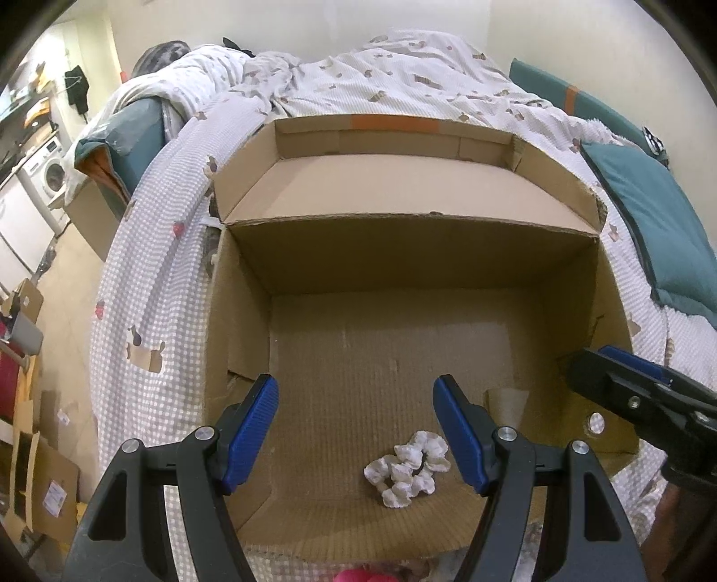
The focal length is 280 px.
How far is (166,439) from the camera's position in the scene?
0.610ft

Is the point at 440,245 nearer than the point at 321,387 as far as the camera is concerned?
Yes

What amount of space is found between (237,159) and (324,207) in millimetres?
81

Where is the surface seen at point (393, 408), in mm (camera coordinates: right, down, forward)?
(30, 81, 205)

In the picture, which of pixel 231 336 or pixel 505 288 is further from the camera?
pixel 505 288

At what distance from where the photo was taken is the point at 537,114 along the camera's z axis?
0.51 m

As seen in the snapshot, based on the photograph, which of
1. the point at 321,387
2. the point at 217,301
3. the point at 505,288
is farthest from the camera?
the point at 505,288

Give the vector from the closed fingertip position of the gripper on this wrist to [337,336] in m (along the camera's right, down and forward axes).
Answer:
(-0.015, -0.008, 0.096)

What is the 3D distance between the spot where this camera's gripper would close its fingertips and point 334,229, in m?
0.08

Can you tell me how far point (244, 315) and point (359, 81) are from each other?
85.4 centimetres

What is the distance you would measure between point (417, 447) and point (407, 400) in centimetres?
4.1

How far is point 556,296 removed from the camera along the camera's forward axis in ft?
0.71

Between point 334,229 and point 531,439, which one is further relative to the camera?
point 531,439

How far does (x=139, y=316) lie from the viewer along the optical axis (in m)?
0.24

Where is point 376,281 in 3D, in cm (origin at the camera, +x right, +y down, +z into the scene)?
(1.7, -1.8, 22.2)

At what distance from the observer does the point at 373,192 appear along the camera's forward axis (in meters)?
0.17

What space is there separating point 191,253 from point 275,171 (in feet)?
0.49

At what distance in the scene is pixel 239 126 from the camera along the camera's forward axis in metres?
0.43

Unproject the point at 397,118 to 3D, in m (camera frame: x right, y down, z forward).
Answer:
(0.046, -0.203, 0.250)

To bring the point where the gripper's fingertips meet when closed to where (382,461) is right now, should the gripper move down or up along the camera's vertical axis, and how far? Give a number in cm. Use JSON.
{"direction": "down", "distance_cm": 8.3}

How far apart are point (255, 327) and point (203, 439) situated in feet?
0.41

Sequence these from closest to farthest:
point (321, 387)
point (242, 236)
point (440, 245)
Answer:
point (242, 236)
point (440, 245)
point (321, 387)

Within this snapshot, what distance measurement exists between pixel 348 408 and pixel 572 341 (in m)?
0.21

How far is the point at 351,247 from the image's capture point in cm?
17.2

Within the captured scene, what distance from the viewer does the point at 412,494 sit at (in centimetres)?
16.1

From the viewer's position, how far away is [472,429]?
76 mm

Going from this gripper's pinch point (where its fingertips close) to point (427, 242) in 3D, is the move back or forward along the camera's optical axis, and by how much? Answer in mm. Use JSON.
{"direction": "forward", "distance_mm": 40}
